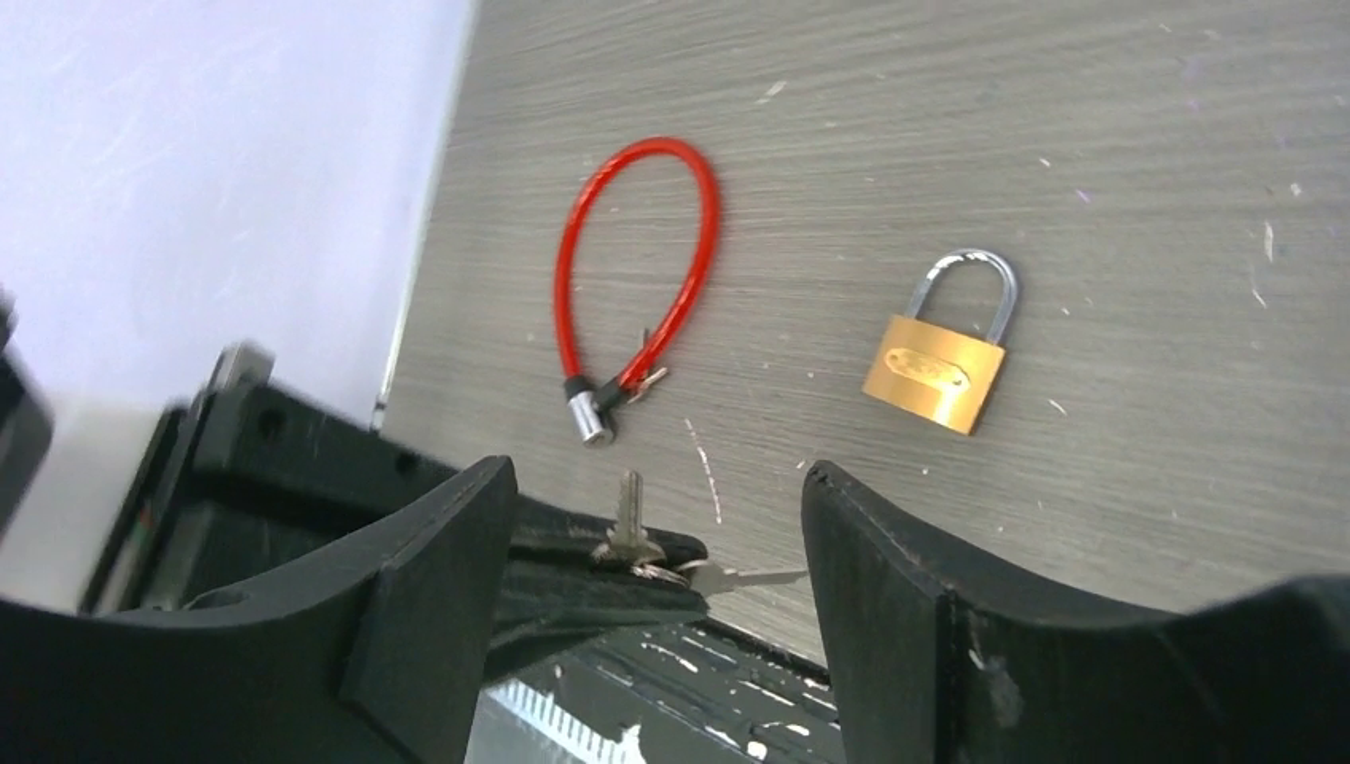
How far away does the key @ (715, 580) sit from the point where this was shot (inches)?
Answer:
roughly 7.3 in
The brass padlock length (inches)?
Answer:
roughly 4.0 in
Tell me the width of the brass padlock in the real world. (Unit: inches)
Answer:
roughly 2.4 in
